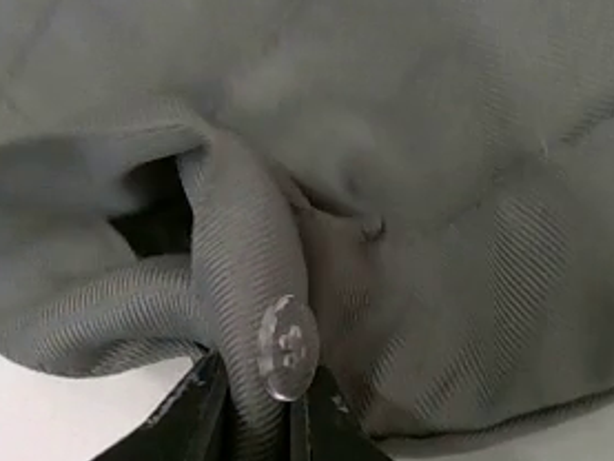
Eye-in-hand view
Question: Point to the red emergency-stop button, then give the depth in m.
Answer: not in view

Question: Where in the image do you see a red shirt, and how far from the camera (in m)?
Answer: red shirt not found

